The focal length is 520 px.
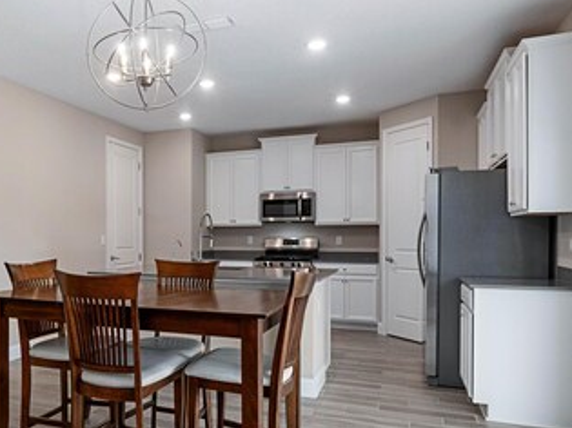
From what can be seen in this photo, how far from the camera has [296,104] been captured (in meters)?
5.96

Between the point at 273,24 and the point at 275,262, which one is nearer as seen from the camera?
the point at 273,24

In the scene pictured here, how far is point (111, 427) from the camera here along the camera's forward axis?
2.51 m

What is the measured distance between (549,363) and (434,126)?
295cm

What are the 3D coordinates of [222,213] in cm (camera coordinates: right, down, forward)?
(-93, -1, 728)

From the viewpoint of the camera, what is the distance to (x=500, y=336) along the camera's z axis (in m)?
3.56

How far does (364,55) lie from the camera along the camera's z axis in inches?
177

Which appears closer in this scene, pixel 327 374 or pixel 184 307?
pixel 184 307

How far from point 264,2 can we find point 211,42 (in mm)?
739

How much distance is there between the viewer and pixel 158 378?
219cm

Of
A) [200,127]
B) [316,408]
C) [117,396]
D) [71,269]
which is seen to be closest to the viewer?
[117,396]

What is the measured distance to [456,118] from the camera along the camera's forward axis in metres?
5.80

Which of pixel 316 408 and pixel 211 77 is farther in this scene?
pixel 211 77

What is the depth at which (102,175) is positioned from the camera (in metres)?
5.94

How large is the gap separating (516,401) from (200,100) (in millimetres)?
3895

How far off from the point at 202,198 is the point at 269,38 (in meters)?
3.56

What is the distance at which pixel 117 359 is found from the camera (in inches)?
82.6

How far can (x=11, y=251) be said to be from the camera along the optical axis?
14.5 ft

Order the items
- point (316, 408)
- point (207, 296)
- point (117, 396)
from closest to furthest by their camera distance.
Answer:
point (117, 396), point (207, 296), point (316, 408)

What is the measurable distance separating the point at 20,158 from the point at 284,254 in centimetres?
368

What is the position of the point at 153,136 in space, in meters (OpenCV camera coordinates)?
(-1.83, -1.05, 6.93)

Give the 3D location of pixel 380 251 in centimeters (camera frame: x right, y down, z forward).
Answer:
(105, 46, 654)

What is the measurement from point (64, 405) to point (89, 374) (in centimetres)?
71
